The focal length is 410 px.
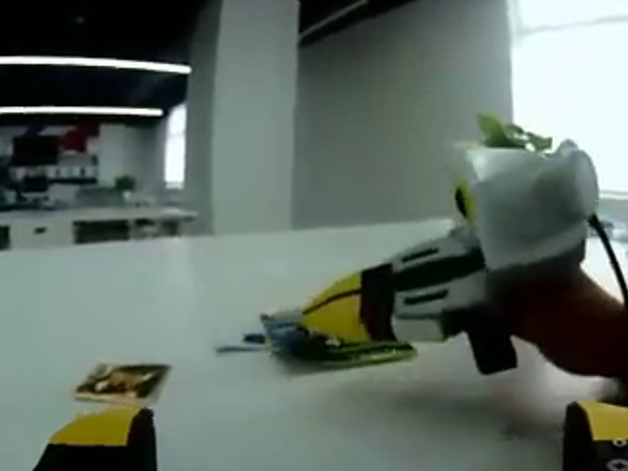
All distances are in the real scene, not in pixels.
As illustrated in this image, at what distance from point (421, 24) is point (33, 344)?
3.416 metres

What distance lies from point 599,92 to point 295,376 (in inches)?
104.81

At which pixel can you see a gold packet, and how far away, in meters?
(121, 380), 0.276 meters

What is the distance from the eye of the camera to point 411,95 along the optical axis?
312.1cm

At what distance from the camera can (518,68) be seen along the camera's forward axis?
2.424 metres

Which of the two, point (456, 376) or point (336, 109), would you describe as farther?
point (336, 109)

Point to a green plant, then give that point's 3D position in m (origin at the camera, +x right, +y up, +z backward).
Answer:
[504,132], at (0.586, 0.318, -1.147)

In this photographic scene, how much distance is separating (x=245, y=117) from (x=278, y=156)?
411 millimetres

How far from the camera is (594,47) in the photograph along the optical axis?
6.495 feet

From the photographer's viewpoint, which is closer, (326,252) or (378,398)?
(378,398)

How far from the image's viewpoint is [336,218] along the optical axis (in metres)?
3.877

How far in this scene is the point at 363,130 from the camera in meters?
3.541

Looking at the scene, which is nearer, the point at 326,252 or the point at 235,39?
the point at 326,252

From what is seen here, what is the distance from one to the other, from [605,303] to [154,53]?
5.163 metres

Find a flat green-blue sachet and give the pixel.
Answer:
(338, 342)

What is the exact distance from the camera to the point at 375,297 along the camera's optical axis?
265 millimetres

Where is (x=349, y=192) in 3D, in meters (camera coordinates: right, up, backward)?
(0.324, 0.385, -3.715)

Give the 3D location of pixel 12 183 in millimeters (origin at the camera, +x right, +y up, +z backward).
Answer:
(-3761, 604, -4073)

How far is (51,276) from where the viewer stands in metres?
0.596

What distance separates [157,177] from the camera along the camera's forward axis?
196.04 inches
